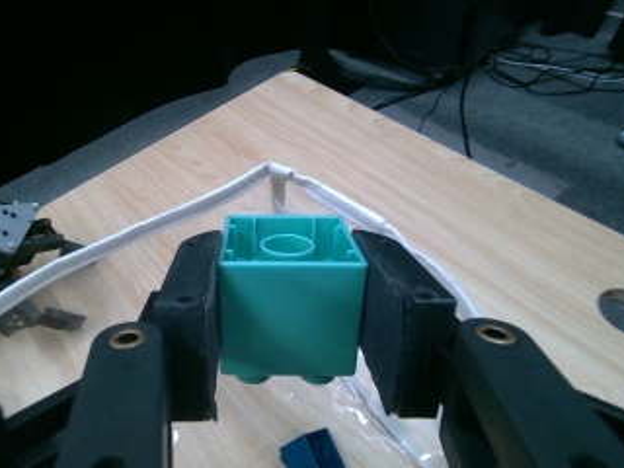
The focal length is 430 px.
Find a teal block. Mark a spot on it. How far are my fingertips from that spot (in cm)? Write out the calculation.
Where the fingertips would meet: pixel (284, 259), depth ≈ 11.2 cm
Teal block: pixel (287, 297), depth ≈ 8.6 cm
Forward = object depth - fingertip depth = 8.6 - 11.2 = -2.6 cm
Right of the fingertips ≈ -0.1 cm
Down from the fingertips ≈ 0.6 cm
Straight-line distance = √(forward² + right² + down²) = √((-2.6)² + (-0.1)² + 0.6²) = 2.7 cm
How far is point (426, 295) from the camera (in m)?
0.069
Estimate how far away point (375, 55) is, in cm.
172.6
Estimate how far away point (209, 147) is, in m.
0.596
